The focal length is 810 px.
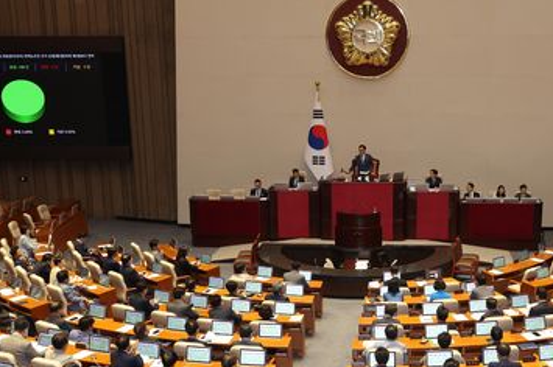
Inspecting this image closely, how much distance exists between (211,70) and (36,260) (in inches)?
304

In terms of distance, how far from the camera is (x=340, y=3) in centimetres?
2184

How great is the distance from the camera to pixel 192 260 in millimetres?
17482

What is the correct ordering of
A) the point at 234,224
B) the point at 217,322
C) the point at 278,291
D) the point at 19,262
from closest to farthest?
the point at 217,322
the point at 278,291
the point at 19,262
the point at 234,224

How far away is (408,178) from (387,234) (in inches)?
111

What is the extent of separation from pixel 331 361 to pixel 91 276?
18.2 feet

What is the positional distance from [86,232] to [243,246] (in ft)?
16.6

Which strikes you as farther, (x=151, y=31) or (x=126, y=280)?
(x=151, y=31)

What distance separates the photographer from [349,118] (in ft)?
73.5

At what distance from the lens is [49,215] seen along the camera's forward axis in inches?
878

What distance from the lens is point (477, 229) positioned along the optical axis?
797 inches

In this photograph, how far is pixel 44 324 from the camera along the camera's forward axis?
1189 centimetres

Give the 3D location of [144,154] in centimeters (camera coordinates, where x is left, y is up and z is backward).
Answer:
(380, 81, -2438)

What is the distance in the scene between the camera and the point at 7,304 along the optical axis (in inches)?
554

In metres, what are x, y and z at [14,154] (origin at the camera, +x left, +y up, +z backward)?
(7.47, 0.78, -24.57)

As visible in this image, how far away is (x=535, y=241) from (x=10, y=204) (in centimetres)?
1387

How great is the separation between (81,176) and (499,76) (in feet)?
41.1

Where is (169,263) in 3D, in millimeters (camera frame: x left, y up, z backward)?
(2143, -1629, -16644)

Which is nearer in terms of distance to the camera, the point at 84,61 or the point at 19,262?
the point at 19,262

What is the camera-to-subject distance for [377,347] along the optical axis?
10.8 meters

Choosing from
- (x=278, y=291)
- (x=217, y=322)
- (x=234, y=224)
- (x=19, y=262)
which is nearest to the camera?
(x=217, y=322)

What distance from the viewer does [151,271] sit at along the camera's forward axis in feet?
53.9

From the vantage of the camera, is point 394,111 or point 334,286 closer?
point 334,286
